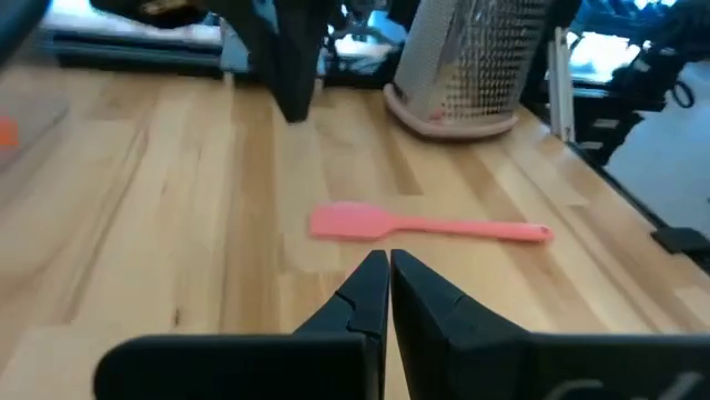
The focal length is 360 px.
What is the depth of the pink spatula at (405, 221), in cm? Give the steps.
Physical size ~ 17.7 cm
Endpoints: (311, 220), (514, 223)
Apparent size = sqrt((514 - 311)**2 + (223 - 220)**2) = 203 px
Depth = focal length * physical size / apparent size = 360 * 17.7 / 203 = 31.4 cm
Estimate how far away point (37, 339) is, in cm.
18.4
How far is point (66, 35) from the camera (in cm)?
42.7
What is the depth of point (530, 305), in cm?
25.4
